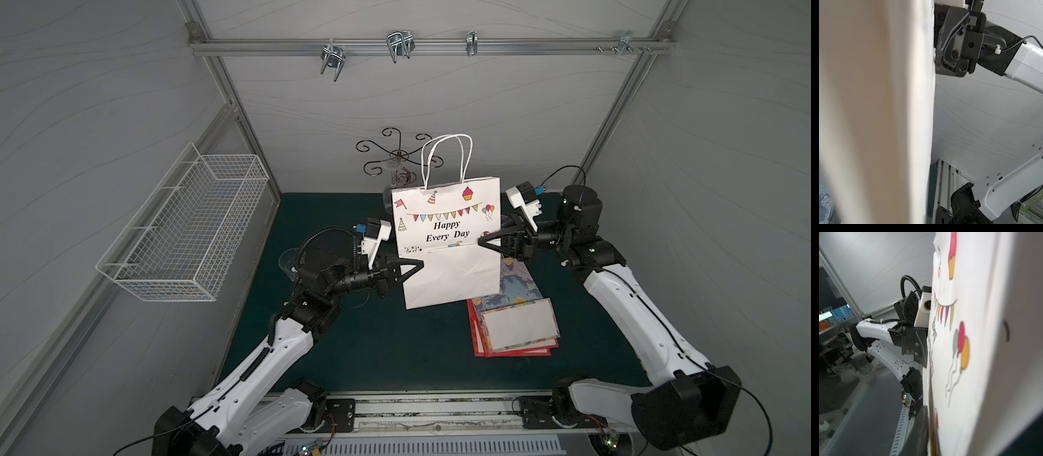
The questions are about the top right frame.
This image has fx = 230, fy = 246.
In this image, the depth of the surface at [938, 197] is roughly 0.678 m.
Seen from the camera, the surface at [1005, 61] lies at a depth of 0.341 m.
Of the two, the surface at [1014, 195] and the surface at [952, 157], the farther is the surface at [952, 157].
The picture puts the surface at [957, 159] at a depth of 0.839 m.
